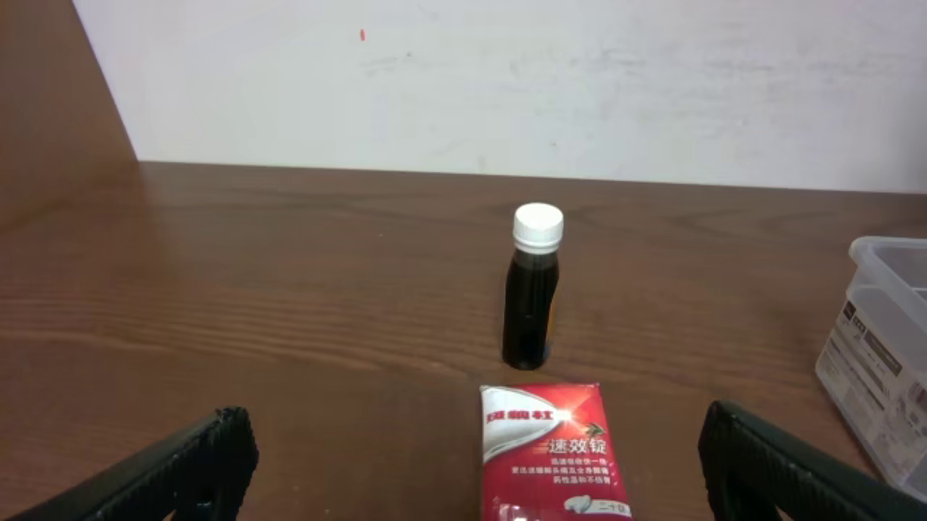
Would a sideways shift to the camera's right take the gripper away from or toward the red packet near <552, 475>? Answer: Toward.
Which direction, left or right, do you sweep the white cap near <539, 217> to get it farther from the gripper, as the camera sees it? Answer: Right.
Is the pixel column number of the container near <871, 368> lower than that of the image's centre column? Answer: No.
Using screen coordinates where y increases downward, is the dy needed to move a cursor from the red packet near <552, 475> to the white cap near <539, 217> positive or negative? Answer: Negative.
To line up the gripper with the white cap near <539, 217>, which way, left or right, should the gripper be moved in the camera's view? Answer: Right.
